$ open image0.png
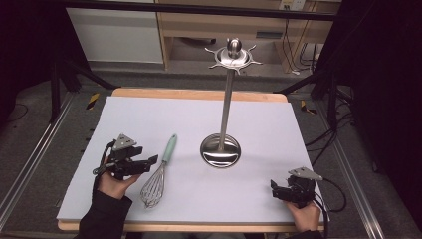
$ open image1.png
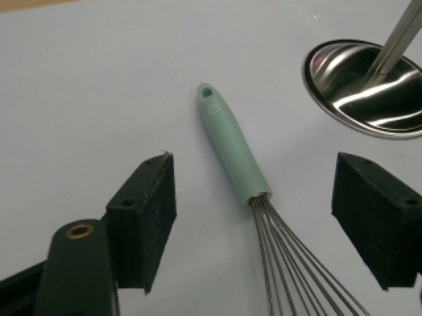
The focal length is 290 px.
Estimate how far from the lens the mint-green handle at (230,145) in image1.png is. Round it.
8 inches
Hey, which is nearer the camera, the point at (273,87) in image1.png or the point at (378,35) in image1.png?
The point at (273,87) in image1.png
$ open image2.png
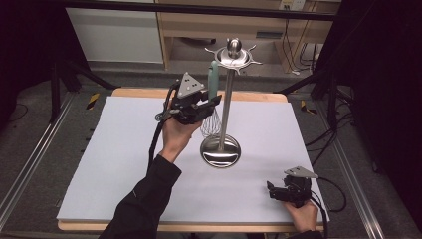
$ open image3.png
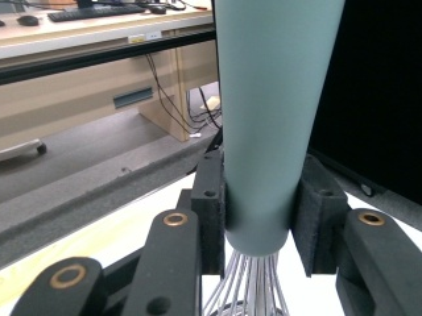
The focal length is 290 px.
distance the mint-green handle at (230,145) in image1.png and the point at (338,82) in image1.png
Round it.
6 inches
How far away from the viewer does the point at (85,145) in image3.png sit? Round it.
72 inches
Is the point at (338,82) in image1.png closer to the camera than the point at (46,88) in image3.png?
Yes
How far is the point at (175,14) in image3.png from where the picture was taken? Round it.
57 inches
